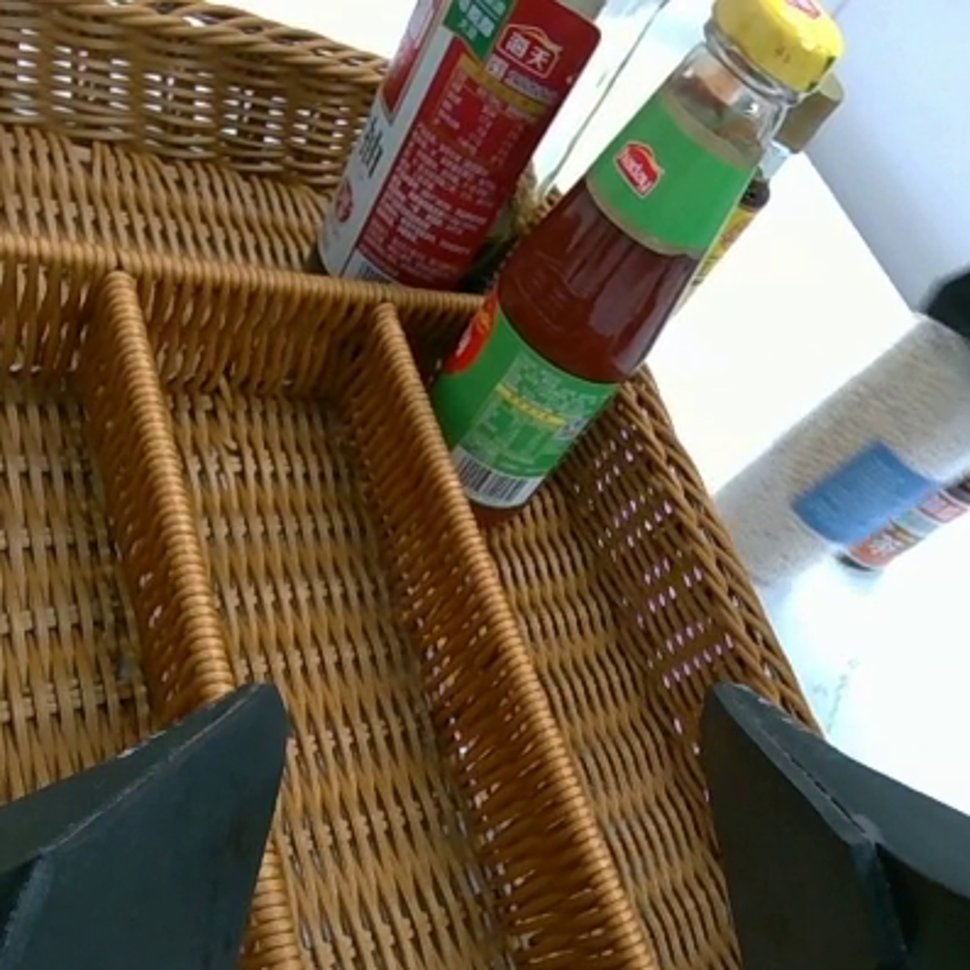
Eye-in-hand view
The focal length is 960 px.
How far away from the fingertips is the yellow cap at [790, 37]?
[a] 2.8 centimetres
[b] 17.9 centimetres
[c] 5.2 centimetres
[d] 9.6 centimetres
b
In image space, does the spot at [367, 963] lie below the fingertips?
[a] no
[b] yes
b
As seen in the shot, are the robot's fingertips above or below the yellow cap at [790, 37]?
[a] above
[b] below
b
